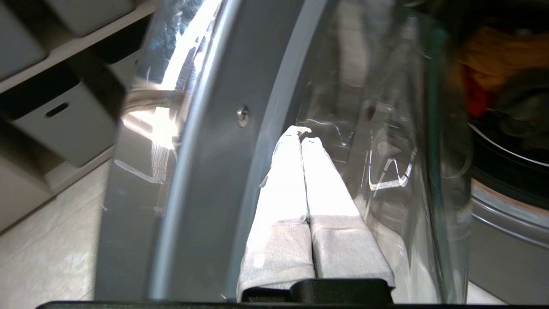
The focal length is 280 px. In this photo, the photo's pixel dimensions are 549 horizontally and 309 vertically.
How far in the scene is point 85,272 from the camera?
3.060ft

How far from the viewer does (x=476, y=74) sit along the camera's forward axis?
68.8 centimetres

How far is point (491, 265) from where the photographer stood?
0.662 meters

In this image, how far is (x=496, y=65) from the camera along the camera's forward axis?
0.668 meters

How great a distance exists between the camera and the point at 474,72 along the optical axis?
69.1cm

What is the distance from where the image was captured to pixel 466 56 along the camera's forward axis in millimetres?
694
